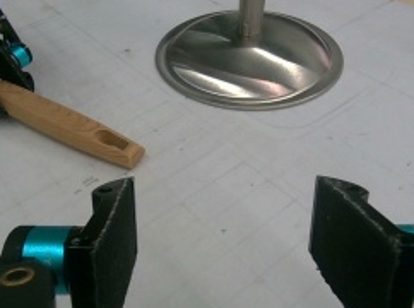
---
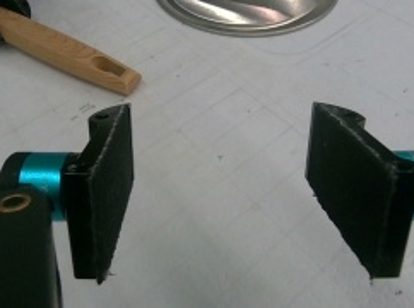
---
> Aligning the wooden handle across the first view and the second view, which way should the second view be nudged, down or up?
down
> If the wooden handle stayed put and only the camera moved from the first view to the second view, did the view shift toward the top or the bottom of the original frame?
the bottom
